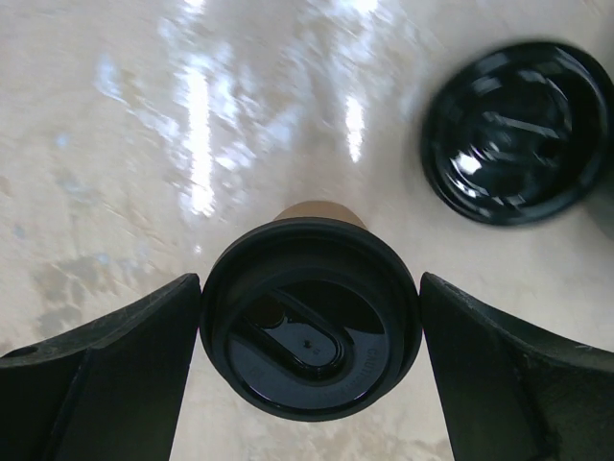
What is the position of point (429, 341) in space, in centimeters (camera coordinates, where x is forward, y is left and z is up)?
(13.4, -4.1, -3.7)

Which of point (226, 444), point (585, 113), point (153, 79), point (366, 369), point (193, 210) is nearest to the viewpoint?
point (366, 369)

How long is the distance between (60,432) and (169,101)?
0.189m

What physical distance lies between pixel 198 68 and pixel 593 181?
0.212 metres

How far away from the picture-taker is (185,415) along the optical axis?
0.285 meters

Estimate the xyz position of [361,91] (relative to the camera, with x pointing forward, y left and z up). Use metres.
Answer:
(0.210, -0.026, 0.081)

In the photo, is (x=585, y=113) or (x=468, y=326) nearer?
(x=468, y=326)

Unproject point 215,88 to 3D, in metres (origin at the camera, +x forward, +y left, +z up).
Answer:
(0.211, 0.056, 0.083)

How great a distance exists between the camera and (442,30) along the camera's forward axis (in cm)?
20.0

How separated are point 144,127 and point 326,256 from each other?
0.152m

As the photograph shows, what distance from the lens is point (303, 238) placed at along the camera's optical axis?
5.41 inches

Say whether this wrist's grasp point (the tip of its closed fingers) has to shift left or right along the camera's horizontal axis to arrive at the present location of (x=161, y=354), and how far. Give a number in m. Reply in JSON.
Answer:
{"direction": "left", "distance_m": 0.041}

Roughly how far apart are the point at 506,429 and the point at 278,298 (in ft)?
0.255

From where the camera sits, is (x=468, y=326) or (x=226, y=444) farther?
(x=226, y=444)

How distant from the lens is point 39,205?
233 mm

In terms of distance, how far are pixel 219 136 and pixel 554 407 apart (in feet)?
0.664

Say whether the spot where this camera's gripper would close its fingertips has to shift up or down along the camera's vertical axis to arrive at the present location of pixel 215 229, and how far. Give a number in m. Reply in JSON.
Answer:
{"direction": "up", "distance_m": 0.022}

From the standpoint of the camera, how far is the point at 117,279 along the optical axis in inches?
9.80

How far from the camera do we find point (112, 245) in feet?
0.792

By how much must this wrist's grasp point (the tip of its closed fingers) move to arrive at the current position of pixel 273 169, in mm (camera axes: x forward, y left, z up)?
(75, 23, 58)

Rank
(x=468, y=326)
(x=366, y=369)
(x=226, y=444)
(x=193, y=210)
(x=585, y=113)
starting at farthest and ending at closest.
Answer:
(x=226, y=444) → (x=193, y=210) → (x=585, y=113) → (x=366, y=369) → (x=468, y=326)

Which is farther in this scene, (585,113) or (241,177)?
(241,177)

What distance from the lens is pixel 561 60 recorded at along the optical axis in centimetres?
17.3

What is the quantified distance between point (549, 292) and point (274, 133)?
206mm

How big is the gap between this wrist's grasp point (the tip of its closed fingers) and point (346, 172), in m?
0.096

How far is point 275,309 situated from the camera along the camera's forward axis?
0.135 m

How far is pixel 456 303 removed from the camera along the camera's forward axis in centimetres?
11.0
